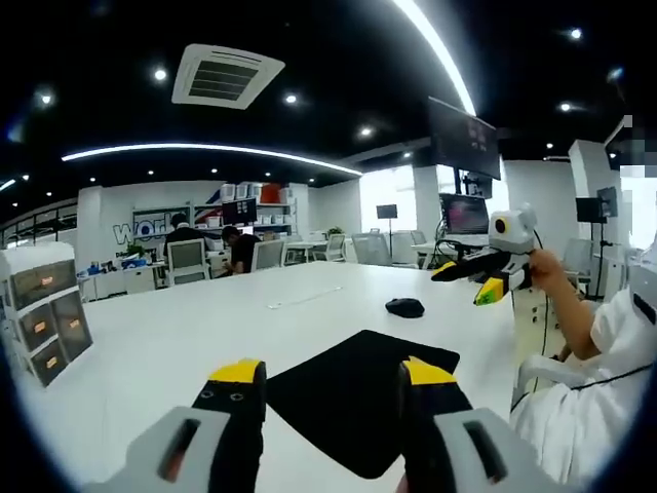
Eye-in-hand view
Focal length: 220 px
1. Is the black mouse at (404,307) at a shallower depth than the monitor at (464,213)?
Yep
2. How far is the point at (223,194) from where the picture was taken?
451.2 centimetres
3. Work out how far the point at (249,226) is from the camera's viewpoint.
306.7 centimetres
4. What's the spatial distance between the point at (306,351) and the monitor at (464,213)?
105.1 centimetres
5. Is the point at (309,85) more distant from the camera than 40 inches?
Yep
